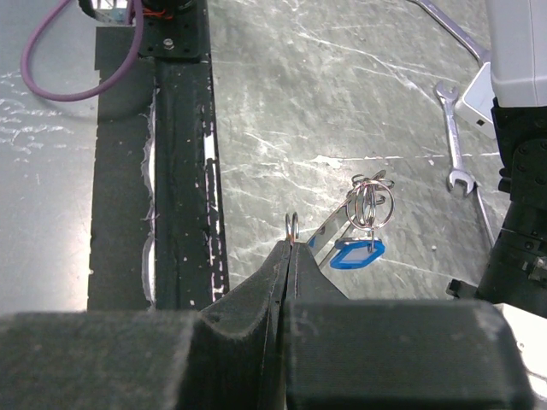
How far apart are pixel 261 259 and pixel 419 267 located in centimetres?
16.9

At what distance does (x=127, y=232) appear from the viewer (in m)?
0.359

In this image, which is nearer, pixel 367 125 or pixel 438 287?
pixel 438 287

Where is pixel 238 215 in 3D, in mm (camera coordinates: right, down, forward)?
(-34, 11, 384)

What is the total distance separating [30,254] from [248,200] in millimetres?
198

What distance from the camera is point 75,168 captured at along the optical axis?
1.244 feet

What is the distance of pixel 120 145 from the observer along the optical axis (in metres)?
0.394

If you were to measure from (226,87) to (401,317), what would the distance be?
447 mm

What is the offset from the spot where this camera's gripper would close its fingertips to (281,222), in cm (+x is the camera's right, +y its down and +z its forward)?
(0.1, 0.0, 23.7)

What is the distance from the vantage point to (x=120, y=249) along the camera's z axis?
1.155 ft

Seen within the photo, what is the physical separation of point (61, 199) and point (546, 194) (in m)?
0.398

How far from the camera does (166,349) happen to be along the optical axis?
3.3cm

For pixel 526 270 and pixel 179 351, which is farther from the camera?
pixel 526 270

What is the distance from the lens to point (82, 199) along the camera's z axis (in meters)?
0.367

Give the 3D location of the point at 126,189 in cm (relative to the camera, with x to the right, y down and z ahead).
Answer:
(-14.3, -1.6, 37.6)

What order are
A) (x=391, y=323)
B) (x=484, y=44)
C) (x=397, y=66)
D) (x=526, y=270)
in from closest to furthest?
1. (x=391, y=323)
2. (x=526, y=270)
3. (x=397, y=66)
4. (x=484, y=44)

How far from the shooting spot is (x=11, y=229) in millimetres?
349

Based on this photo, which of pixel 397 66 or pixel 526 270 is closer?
pixel 526 270

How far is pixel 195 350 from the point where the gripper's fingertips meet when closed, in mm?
115

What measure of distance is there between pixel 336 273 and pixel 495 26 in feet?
0.826

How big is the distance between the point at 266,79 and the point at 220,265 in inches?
9.42

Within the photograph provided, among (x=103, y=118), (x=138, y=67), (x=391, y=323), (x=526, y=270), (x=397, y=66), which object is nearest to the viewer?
(x=391, y=323)

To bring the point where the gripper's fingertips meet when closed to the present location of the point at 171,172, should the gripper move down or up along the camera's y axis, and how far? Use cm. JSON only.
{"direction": "up", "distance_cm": 5.1}

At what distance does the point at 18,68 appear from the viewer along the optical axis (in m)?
0.417

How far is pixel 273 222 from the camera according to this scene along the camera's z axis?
38.6 centimetres

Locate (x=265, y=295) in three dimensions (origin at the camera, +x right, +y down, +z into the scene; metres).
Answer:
(-0.002, 0.021, 0.089)

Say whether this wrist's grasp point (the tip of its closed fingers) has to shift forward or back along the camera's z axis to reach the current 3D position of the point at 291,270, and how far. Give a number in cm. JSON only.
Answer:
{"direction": "back", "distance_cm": 4.1}
